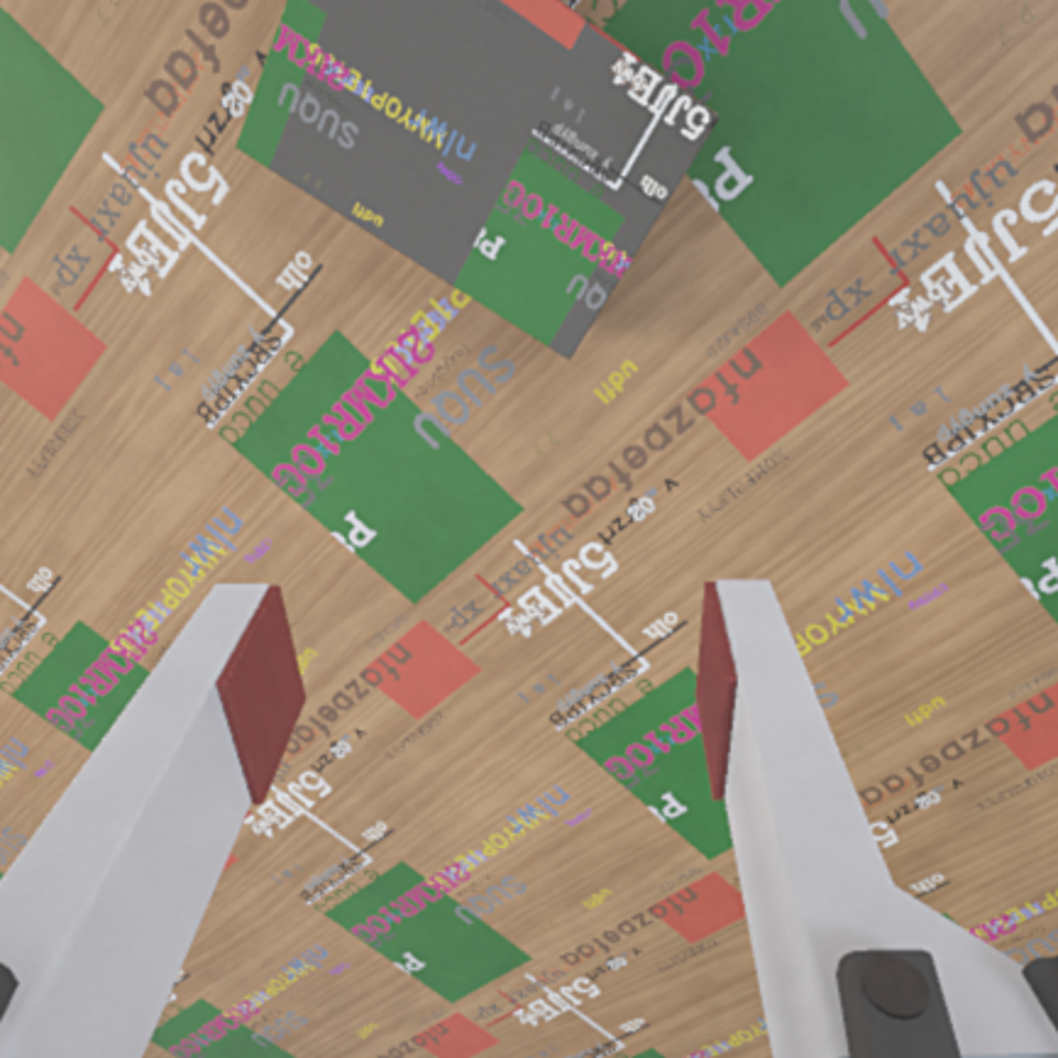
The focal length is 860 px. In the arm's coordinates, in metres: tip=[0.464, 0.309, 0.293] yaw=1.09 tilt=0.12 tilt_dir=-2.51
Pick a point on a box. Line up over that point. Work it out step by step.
Box: at (467, 113)
Where the gripper would land: (628, 263)
Offset right in the image ≈ -0.053 m
Offset up in the image ≈ 0.057 m
Image right, in the arm's axes = (cos(yaw), sin(yaw)) = (cos(1.09), sin(1.09)) = (0.462, 0.887)
Image up, in the arm's axes = (-sin(yaw), cos(yaw)) = (-0.887, 0.462)
Move = offset right × image right + offset up × image up = -0.053 × (0.462, 0.887) + 0.057 × (-0.887, 0.462) = (-0.075, -0.021) m
Goal = tip + move = (0.464, 0.309) + (-0.075, -0.021) = (0.389, 0.288) m
Distance to move = √((-0.075)² + (-0.021)²) = 0.078 m
Lined up before the move (within 0.02 m)? 0.078 ≥ 0.02, so no
